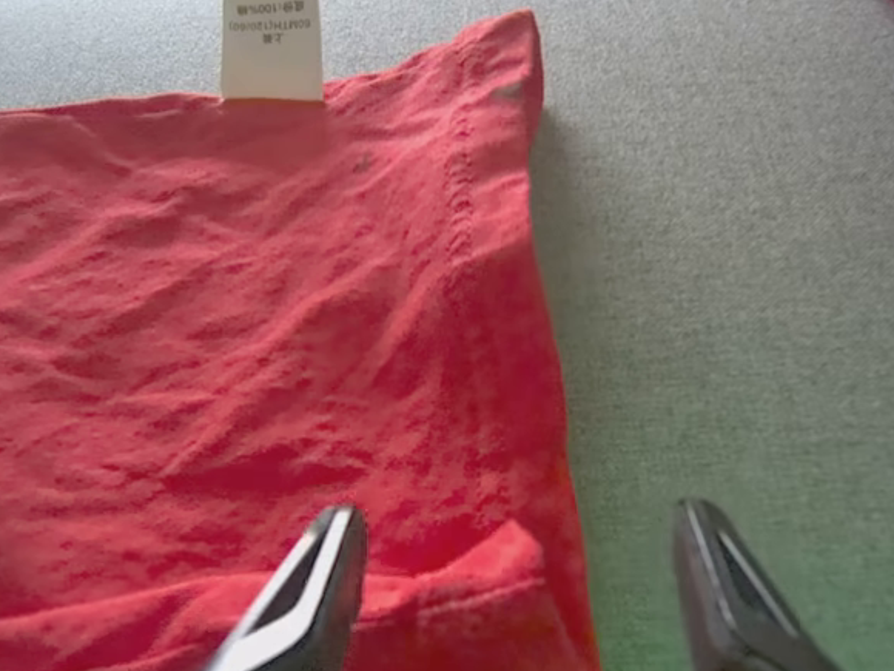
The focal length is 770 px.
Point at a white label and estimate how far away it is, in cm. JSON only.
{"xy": [272, 39], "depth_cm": 20.3}
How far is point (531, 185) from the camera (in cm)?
18.7
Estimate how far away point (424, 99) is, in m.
0.185
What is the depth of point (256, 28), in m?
0.203
